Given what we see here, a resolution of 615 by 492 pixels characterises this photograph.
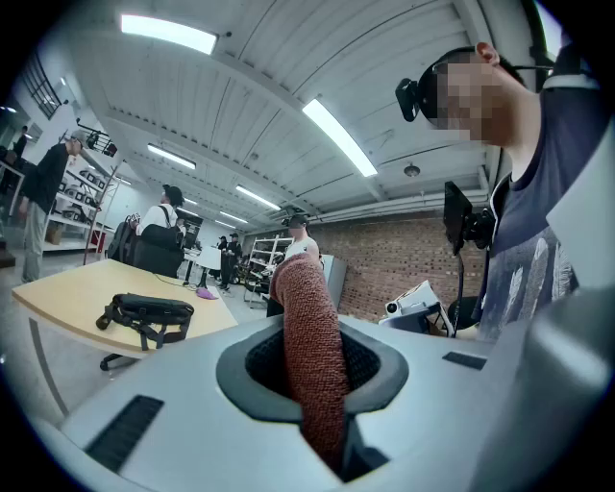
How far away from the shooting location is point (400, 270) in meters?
2.238

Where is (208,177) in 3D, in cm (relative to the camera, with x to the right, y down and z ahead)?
(-283.7, -190.0, 344.2)

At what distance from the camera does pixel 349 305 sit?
2681mm

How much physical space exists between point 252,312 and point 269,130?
3.364m

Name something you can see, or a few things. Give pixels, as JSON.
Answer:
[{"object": "backpack", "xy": [144, 313]}]

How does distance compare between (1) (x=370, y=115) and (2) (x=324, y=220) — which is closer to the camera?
(1) (x=370, y=115)

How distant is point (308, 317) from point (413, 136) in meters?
2.269

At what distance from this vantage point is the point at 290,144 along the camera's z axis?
6.671ft

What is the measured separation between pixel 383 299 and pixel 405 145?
2.403 metres

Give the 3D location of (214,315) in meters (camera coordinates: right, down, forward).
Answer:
(-0.519, 0.401, 0.680)

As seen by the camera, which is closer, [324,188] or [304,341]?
[304,341]

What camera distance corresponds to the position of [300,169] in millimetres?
2594

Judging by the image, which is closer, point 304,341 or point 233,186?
point 304,341

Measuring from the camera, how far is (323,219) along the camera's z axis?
3.675 m

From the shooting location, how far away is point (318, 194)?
334.1 centimetres

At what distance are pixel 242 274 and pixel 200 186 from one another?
3.494 m

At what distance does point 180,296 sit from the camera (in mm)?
724

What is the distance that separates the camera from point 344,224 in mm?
3421
